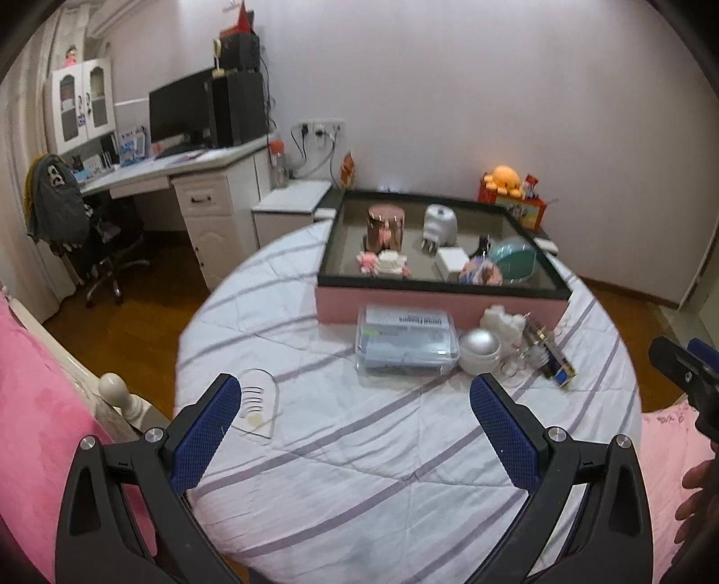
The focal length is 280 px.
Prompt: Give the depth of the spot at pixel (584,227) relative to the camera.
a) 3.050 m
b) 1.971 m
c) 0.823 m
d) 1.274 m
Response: d)

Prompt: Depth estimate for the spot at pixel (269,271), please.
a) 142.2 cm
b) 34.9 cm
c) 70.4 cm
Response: b)

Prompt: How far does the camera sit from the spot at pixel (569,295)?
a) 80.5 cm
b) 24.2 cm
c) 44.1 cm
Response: b)

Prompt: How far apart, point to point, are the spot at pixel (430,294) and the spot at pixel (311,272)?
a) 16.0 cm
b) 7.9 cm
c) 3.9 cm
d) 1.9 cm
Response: a)

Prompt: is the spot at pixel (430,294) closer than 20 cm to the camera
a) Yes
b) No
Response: b)

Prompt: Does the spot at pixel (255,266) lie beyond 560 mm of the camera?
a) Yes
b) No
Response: b)

